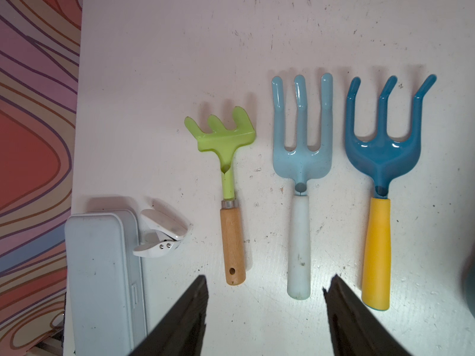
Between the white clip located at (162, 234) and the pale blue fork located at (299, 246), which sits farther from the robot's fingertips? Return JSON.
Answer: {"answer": "white clip"}
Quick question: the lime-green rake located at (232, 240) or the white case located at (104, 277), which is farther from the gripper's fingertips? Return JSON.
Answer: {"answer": "white case"}
